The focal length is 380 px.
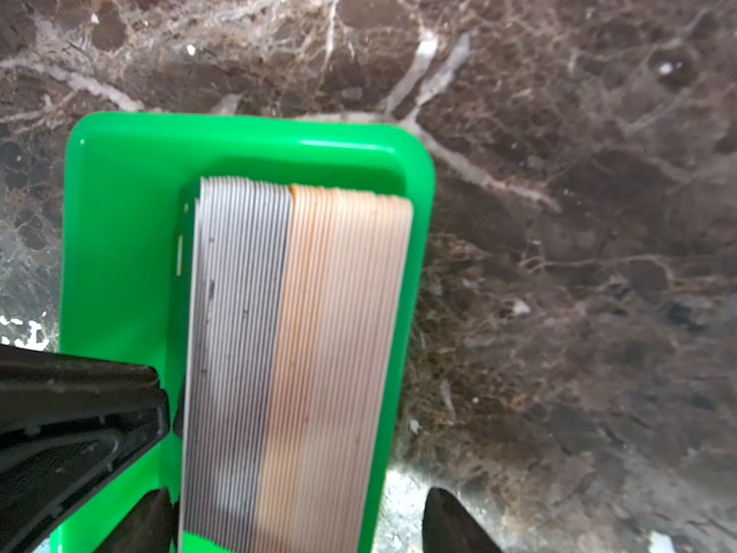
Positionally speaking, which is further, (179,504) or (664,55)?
(664,55)

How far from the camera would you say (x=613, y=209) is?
0.112 meters

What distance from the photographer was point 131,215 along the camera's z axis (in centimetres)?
10.8

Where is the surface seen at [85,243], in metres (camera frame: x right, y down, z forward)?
(-0.080, -0.009, 0.095)

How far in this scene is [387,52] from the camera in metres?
0.118

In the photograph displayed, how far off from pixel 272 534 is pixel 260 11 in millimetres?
143

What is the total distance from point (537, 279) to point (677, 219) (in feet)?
0.107

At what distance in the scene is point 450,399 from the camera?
0.394 ft

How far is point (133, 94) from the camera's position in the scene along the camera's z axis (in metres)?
0.131

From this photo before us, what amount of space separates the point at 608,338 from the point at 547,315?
15 millimetres

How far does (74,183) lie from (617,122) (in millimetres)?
142

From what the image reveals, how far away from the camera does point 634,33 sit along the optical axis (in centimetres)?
11.0

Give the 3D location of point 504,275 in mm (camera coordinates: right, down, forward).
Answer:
(37, 0, 116)

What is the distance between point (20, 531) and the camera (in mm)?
71

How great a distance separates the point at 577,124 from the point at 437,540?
0.102m

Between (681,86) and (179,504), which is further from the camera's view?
(681,86)

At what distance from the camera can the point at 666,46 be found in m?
0.109

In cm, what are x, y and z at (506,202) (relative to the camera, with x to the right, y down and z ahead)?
(3.6, -1.9, 11.5)

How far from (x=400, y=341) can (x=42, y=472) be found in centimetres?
9.4

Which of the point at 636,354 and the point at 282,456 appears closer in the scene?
the point at 282,456

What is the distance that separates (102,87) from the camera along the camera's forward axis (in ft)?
0.436
